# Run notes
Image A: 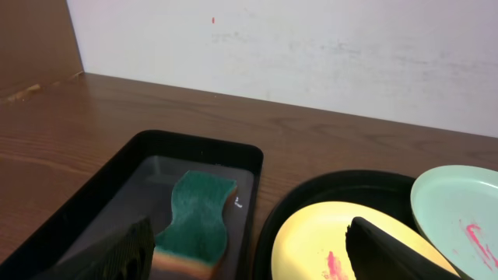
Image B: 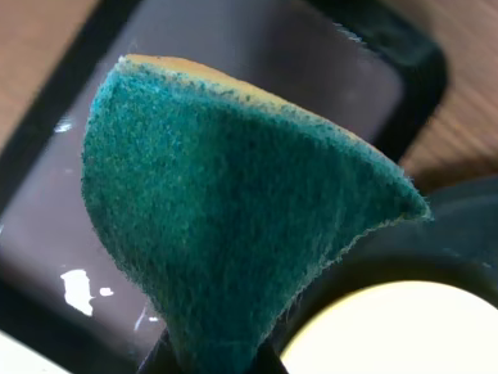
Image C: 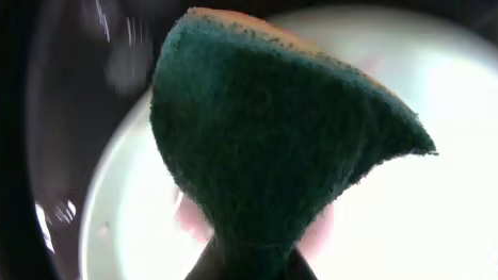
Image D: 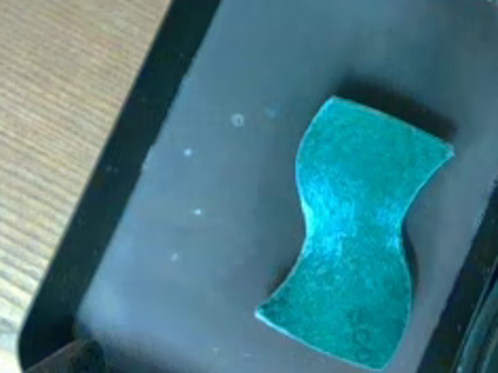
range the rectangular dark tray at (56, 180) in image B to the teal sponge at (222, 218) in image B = 0.224 metres.
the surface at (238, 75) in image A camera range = 0.585 metres.
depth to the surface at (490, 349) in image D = 0.333 metres.
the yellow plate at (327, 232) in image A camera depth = 0.290 metres.
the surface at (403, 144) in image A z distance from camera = 0.498 metres.
